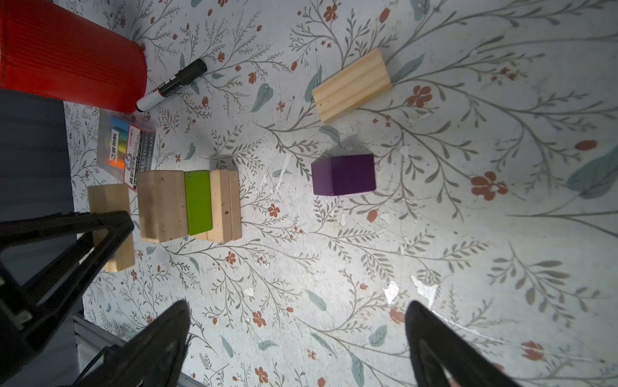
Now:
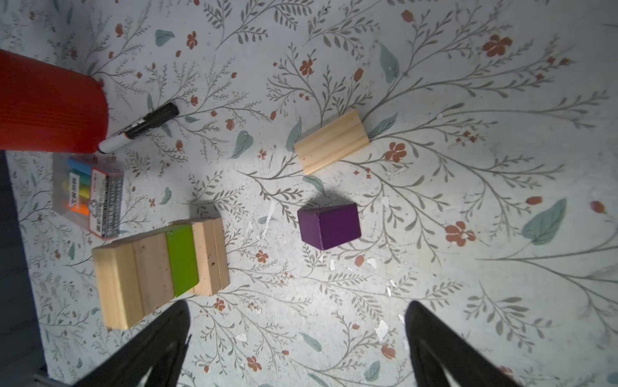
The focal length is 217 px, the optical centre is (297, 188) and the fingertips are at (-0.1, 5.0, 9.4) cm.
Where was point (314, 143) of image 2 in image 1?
[332, 87]
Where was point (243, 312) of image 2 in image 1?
[252, 266]
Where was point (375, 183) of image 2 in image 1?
[395, 132]
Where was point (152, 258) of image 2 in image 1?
[169, 191]
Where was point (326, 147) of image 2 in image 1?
[344, 91]
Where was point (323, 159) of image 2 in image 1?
[341, 103]
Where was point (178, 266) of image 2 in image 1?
[193, 207]
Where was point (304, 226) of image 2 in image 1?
[317, 176]
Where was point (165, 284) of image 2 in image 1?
[180, 220]
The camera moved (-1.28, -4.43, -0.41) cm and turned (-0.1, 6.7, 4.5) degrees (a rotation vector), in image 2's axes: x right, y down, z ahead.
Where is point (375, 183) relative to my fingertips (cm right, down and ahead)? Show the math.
In image 1: (395, 132)
Lens distortion: small
Corrected for the turn = (395, 132) rotated by (0.1, -6.7, -4.5) degrees = (361, 128)
Parallax in y = 128 - 183 = -55 px
Pixels from centre = 128 - 188 = -60 px
Depth = (focal length * move down - pixels from centre * move ahead) / parallax = (217 * (-4.43) - (-60) * (-0.41)) / (-55) = (-961.31 - 24.6) / (-55) = -985.91 / (-55) = 17.9 cm
Right of the camera = (x - centre x) * depth / focal length = (375 - 297) * 17.9 / 217 = 6.4 cm
Down from the camera = (y - centre y) * depth / focal length = (183 - 188) * 17.9 / 217 = -0.4 cm
Offset = (right, down, depth) - fingertips = (6.4, -0.4, 17.9) - (-0.1, 5.0, 9.4) = (6.5, -5.4, 8.5) cm
Would closing now pinch that exact spot? no
